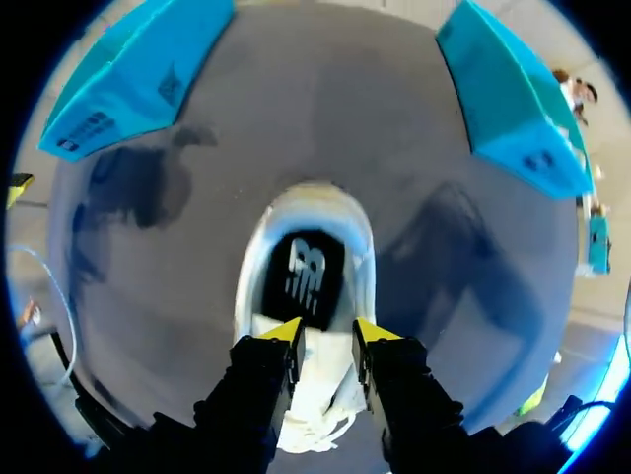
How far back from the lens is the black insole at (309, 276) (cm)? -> 15.9 cm
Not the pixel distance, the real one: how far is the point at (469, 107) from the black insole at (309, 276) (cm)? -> 32.3 cm
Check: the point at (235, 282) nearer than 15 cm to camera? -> nope
